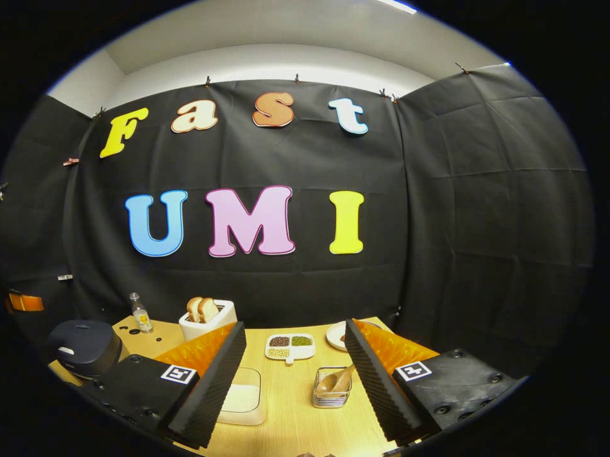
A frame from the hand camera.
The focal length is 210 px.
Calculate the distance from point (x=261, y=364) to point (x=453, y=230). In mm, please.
977 millimetres
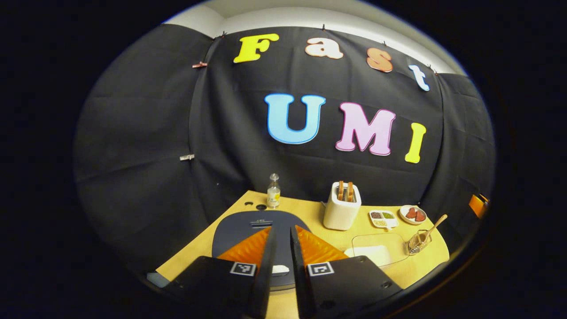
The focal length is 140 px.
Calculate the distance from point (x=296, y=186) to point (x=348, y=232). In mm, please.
421 millimetres
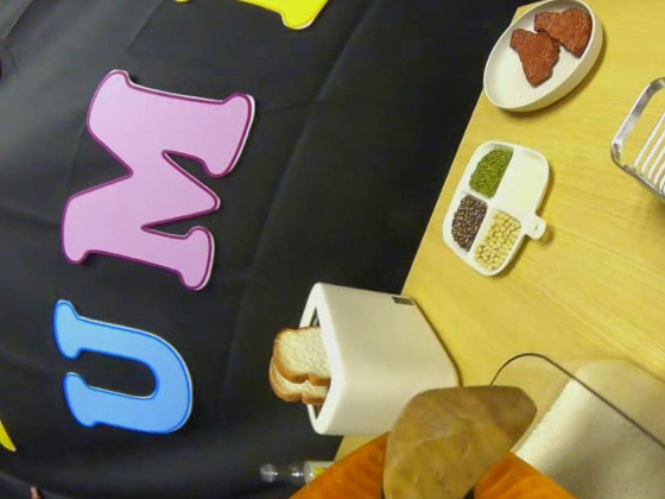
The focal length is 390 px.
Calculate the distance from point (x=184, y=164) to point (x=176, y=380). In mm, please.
472 millimetres
